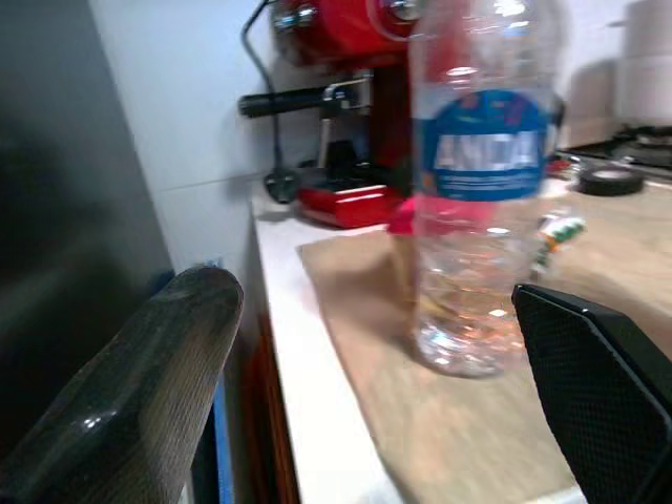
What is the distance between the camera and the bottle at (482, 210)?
Around 7.4 inches
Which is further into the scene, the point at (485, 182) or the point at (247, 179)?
The point at (247, 179)
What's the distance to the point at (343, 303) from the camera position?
Around 12.6 inches
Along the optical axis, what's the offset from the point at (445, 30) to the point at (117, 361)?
Around -4.2 inches
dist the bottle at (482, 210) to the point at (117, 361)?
Around 6.4 inches
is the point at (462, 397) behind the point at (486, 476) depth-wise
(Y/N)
Y
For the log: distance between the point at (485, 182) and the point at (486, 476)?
Around 4.7 inches
